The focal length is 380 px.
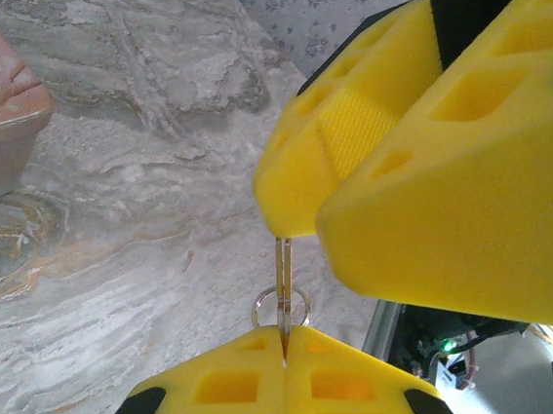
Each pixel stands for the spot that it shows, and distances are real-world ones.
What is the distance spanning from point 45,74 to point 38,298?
20.3 cm

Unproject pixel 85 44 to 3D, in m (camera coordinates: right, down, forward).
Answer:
(-0.193, -0.164, 0.383)

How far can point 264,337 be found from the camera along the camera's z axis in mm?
83

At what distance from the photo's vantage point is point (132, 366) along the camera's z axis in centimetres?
25.6

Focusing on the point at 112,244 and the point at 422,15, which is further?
the point at 112,244

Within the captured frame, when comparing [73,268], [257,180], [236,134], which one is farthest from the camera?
[236,134]

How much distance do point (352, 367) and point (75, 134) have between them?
1.059 feet

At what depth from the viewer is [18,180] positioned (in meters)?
0.260

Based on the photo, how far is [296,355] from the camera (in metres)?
0.075

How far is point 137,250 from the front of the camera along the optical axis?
30.2 centimetres

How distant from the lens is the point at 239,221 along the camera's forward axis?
393mm

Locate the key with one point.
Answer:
(282, 279)

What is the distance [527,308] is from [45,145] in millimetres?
334

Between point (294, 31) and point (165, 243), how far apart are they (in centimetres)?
56.4

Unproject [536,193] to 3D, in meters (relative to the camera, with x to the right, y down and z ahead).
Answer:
(0.029, -0.002, 0.042)

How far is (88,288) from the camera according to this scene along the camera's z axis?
0.867ft

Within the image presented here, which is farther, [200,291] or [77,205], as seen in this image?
[200,291]

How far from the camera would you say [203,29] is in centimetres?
54.8
